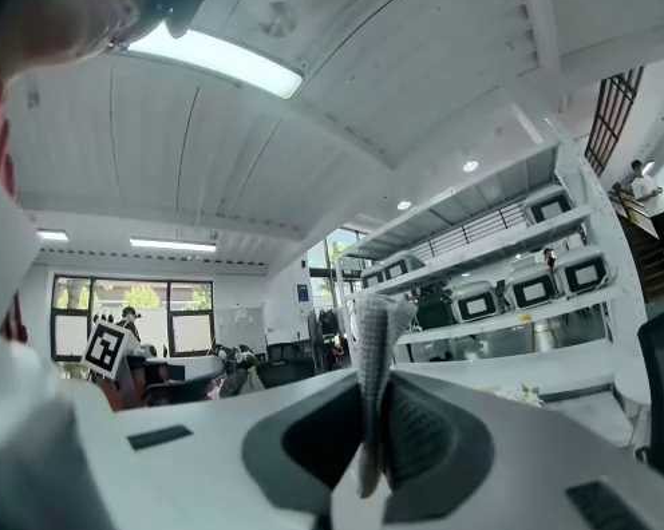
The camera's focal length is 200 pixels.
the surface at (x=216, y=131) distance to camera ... 1.55 meters
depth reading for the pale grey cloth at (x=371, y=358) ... 0.08 meters
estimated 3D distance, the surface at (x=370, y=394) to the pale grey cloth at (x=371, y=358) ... 0.02 meters
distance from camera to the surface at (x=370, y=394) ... 0.08 meters
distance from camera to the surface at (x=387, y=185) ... 2.21 meters
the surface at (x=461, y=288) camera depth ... 1.17 meters
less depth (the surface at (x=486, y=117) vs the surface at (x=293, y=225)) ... The surface at (x=486, y=117)
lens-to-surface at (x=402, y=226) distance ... 1.53 meters
